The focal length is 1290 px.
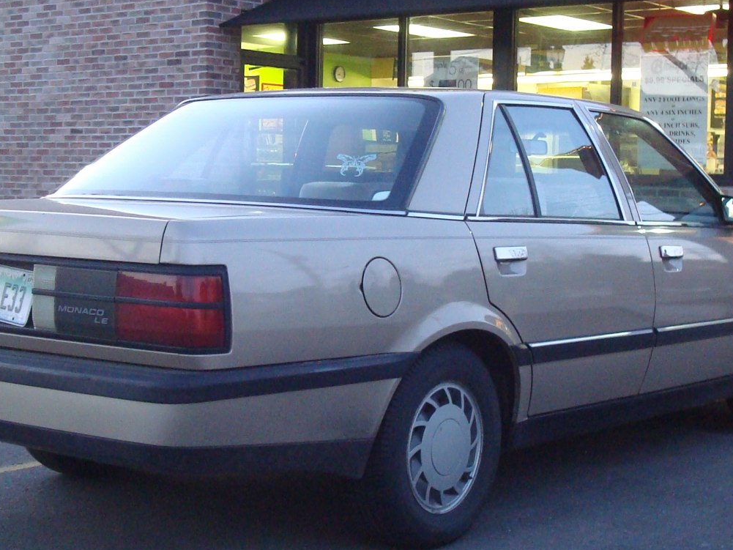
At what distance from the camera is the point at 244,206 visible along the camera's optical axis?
4.39 meters

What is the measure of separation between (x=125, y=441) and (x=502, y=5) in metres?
8.86

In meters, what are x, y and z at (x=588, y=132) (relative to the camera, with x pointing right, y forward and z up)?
(0.92, 5.35, 0.59)

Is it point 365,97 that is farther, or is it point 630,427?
point 630,427

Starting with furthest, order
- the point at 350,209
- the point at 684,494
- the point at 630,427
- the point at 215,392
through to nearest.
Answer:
1. the point at 630,427
2. the point at 684,494
3. the point at 350,209
4. the point at 215,392

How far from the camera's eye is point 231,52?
1378 cm

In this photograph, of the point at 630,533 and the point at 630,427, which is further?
the point at 630,427

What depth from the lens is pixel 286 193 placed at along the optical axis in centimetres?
454

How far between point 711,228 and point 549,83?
6695mm

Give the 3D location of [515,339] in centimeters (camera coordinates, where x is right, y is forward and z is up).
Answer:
(53, 459, -23)

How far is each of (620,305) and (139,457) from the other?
225 centimetres

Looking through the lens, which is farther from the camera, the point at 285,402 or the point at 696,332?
the point at 696,332

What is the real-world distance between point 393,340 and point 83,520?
4.87 ft

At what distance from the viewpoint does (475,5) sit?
12.0 m

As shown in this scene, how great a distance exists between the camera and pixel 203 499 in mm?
5088

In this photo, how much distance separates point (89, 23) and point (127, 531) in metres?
11.1

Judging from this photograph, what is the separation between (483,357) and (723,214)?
187 centimetres

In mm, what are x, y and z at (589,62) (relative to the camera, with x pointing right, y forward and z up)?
(2073, 12044, 1972)

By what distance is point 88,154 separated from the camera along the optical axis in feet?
48.4

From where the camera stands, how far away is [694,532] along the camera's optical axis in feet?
15.5

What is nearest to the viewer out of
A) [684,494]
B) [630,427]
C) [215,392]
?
[215,392]

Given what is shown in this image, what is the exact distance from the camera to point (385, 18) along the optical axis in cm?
1330

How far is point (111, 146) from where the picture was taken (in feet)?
47.9
